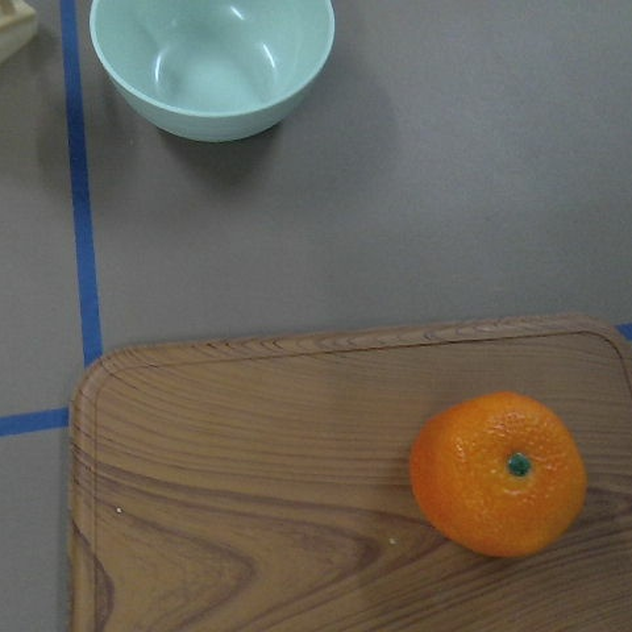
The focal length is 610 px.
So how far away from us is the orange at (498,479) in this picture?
0.253 m
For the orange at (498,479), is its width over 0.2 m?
No
